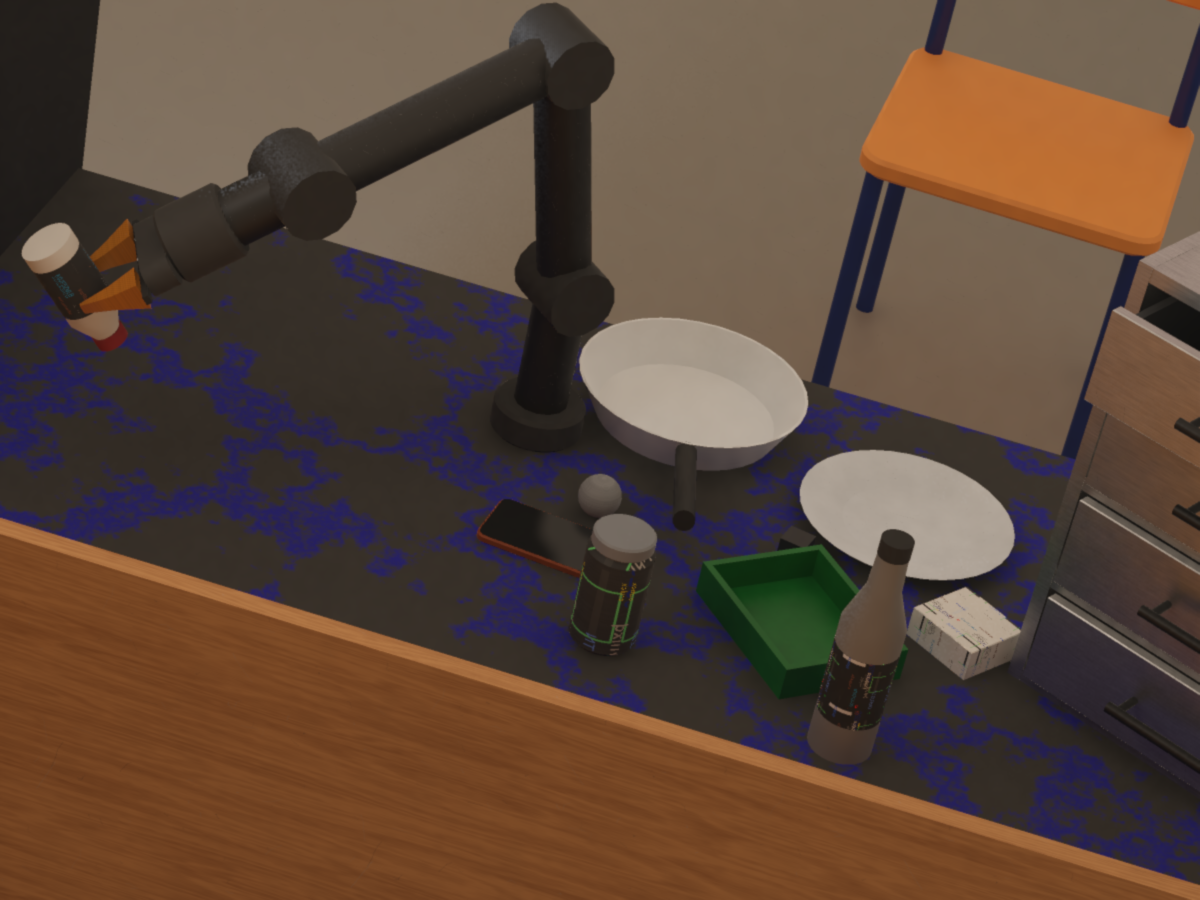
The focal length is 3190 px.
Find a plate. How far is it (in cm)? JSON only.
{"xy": [911, 503], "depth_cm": 324.4}
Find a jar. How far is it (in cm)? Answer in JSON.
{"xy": [613, 585], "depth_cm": 289.3}
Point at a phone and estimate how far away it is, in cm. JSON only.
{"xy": [536, 536], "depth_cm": 306.8}
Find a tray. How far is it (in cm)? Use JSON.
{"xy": [782, 612], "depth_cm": 304.7}
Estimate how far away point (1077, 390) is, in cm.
496.5
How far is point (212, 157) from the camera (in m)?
5.073
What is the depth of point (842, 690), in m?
2.835
